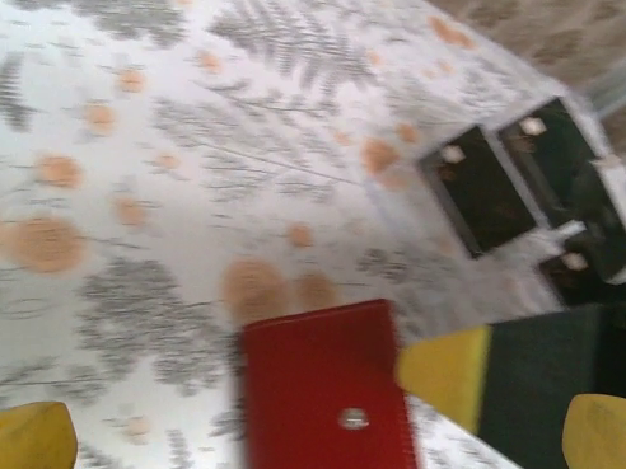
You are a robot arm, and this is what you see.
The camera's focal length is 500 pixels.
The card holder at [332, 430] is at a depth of 213 mm.
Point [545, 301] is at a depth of 441 mm.
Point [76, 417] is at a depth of 199 mm.
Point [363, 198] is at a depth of 360 mm.
